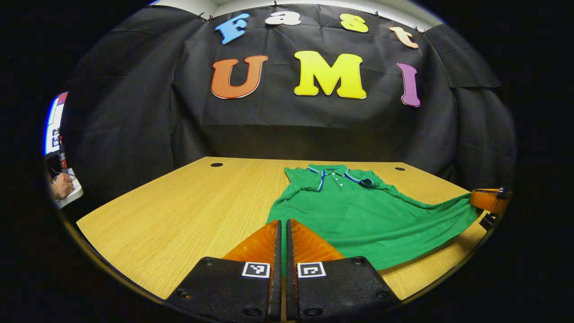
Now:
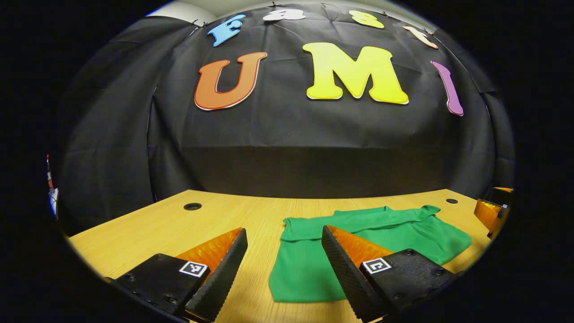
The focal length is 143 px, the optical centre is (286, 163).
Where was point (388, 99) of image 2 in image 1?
[350, 95]
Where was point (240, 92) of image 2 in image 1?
[248, 87]
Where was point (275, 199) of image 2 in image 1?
[271, 159]
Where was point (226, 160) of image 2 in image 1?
[238, 133]
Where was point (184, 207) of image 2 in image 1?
[211, 165]
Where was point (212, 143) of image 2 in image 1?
[228, 121]
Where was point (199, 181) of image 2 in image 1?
[214, 149]
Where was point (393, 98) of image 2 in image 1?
[353, 95]
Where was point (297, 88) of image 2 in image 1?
[288, 86]
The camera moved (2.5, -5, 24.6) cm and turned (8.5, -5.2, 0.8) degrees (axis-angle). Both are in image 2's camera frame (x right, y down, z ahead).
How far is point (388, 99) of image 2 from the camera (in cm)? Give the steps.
In image 1: (350, 95)
Lens distortion: too large to triangulate
Estimated depth ≈ 32.7 cm
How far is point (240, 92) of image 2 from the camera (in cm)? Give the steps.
In image 1: (248, 87)
Lens distortion: too large to triangulate
Estimated depth ≈ 42.2 cm
